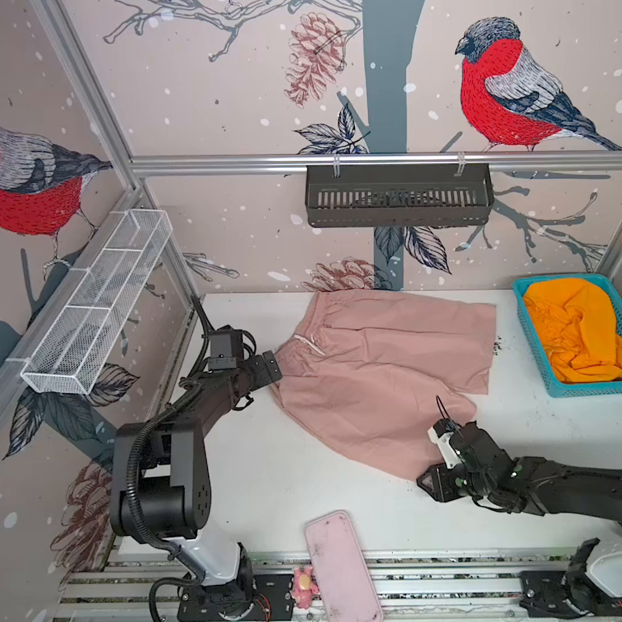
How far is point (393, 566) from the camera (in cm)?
79.9
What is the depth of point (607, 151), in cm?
94.5
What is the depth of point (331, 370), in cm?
105.7
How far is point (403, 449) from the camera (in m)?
0.893
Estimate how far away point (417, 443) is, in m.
0.890
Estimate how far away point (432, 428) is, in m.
0.833
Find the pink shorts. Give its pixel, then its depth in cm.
(378, 381), 102.4 cm
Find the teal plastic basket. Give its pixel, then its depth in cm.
(582, 339), 101.9 cm
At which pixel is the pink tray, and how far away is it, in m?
(348, 596), 0.723 m
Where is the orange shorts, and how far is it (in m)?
(576, 318), 1.054 m
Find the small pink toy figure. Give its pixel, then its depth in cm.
(304, 589), 73.1 cm
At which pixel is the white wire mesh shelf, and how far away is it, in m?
(66, 358), 0.706 m
